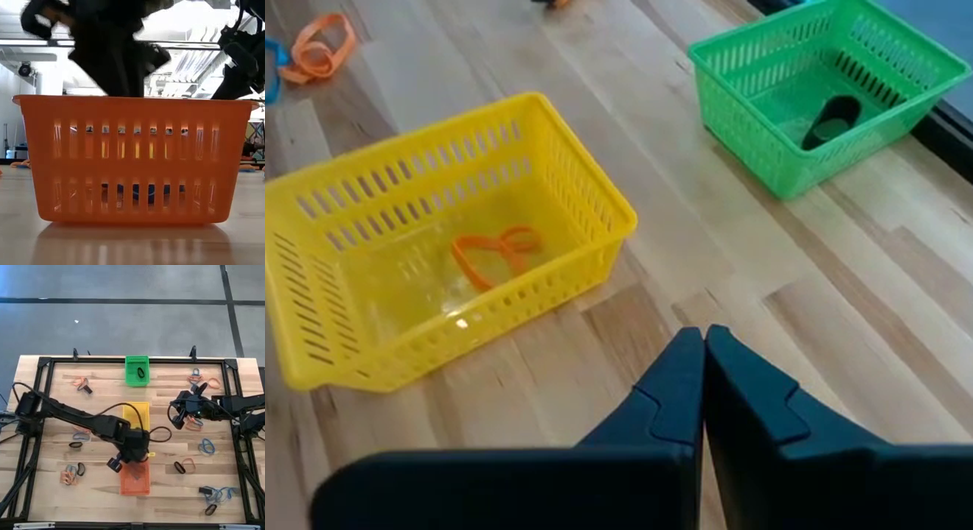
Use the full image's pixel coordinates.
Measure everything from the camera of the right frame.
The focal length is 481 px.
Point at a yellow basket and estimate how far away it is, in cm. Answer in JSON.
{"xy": [430, 236], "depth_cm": 27.6}
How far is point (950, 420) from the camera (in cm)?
24.0
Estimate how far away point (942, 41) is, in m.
1.948
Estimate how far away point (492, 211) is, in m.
0.287
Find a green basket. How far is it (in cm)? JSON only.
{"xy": [830, 81], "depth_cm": 37.2}
